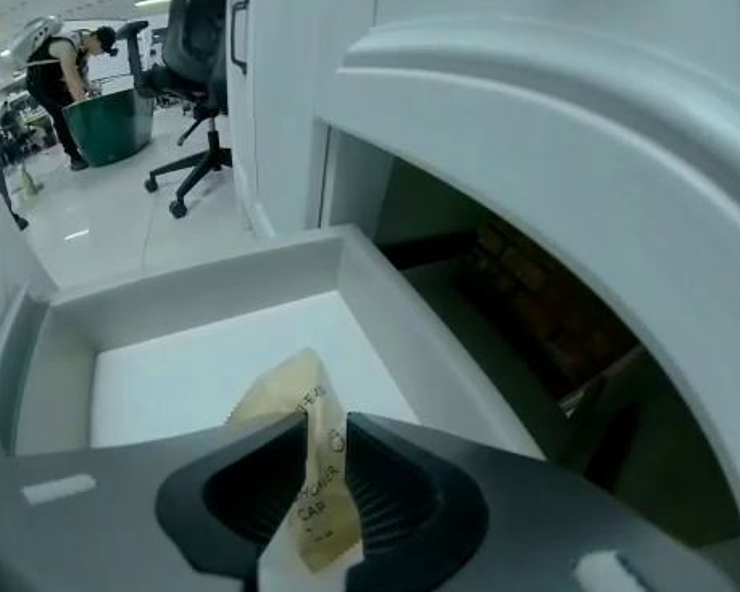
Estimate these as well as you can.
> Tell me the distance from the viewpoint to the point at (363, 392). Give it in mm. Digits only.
157
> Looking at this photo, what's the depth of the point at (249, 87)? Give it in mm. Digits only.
260
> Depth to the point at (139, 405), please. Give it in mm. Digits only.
105
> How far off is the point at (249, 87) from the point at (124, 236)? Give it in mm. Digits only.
812
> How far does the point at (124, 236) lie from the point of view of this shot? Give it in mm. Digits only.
607
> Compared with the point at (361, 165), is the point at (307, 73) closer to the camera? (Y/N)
Y.
